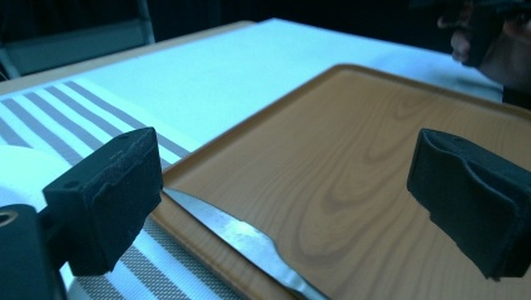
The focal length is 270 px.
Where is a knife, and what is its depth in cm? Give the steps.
Location: (244, 238)
Edges: (238, 252), (256, 229)
Apparent span = sqrt((256 - 238)^2 + (252 - 229)^2) = 29 px
Physical span: about 2.0 cm
Distance = focal length * physical span / apparent span = 270 * 2.0 / 29 = 18.6 cm
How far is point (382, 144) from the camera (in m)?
0.281
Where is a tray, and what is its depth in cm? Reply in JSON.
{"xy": [303, 171], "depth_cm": 24.2}
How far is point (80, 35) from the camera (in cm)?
156.9
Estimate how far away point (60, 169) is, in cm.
19.0
